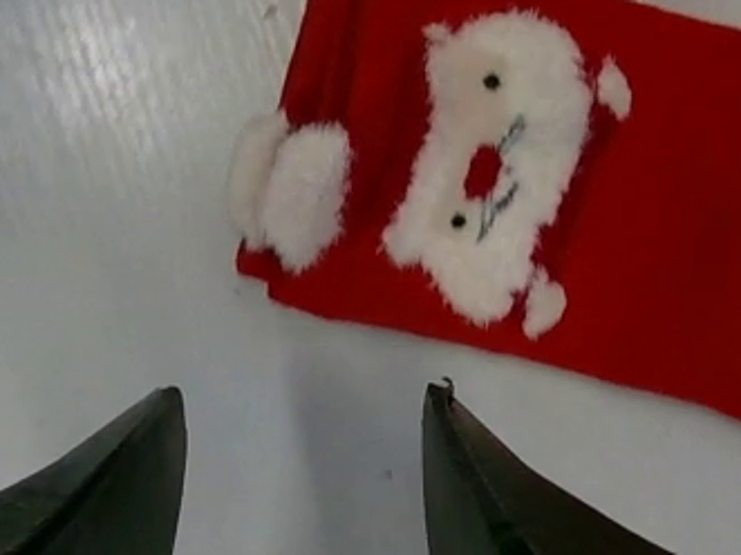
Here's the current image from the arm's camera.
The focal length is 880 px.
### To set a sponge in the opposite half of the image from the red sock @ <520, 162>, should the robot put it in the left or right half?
left

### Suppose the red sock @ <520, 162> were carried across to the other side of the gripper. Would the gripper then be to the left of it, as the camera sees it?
no

